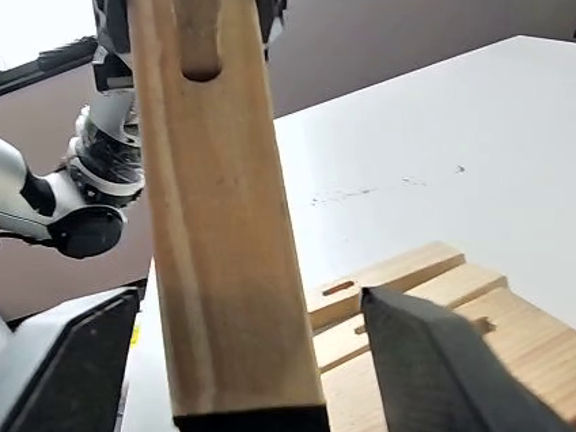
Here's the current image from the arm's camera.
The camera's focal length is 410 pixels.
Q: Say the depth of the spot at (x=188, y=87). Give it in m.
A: 0.119 m
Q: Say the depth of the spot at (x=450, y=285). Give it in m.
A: 0.329 m
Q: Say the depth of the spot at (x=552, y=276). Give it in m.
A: 0.339 m
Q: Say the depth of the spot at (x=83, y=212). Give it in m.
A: 0.405 m
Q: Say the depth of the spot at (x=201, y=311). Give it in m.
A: 0.100 m
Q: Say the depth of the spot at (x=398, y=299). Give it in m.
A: 0.084 m
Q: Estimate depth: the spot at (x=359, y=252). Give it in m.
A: 0.432 m
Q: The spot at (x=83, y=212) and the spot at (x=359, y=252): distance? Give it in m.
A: 0.281 m
